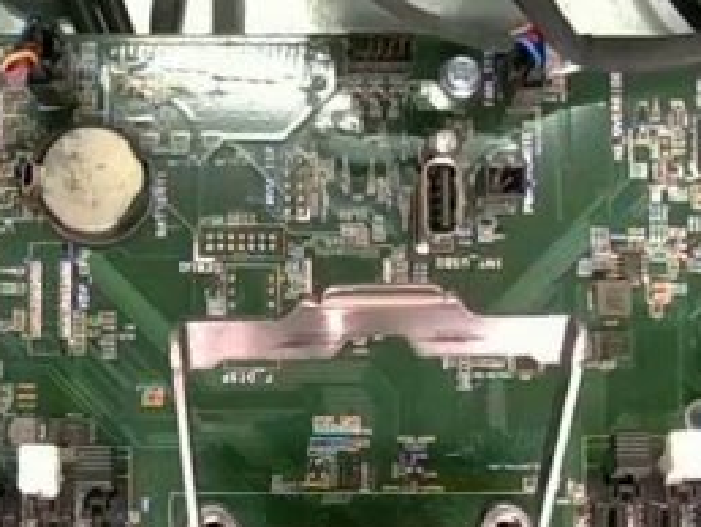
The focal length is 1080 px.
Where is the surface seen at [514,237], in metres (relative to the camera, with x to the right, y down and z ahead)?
(0.032, -0.005, 0.212)

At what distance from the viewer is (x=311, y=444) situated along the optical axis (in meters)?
0.203

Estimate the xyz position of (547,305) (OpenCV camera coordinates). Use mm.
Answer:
(38, 8, 208)

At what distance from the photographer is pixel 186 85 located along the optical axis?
8.40 inches

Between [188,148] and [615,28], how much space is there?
93 mm

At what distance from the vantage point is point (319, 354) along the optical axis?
0.205m

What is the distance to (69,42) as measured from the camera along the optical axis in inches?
8.44

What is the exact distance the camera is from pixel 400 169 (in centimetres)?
21.3

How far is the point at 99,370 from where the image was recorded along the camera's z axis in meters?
0.204

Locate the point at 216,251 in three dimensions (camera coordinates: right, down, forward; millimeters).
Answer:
(-26, -2, 208)

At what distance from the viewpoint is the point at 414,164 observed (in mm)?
213

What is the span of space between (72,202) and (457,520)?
0.095m

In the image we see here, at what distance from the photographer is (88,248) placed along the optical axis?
207mm

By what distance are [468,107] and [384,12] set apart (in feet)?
0.100

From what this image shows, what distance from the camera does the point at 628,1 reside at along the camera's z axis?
234 millimetres

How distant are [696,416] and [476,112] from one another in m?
0.073
